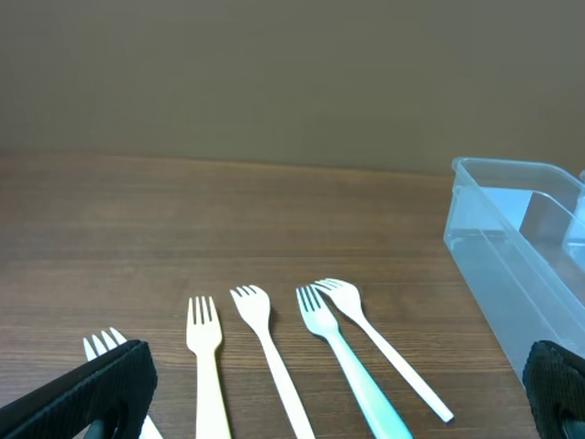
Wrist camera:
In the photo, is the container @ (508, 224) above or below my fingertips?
above

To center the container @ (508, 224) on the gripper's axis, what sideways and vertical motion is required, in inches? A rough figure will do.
right 5 in and down 3 in

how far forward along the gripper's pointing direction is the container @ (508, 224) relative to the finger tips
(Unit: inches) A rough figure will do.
about 9 in

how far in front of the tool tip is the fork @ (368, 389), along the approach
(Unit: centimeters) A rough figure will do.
about 13 cm

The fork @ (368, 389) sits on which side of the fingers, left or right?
right

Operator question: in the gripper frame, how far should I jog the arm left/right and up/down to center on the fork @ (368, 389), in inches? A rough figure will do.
right 1 in and down 6 in

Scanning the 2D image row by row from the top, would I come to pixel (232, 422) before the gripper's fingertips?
no

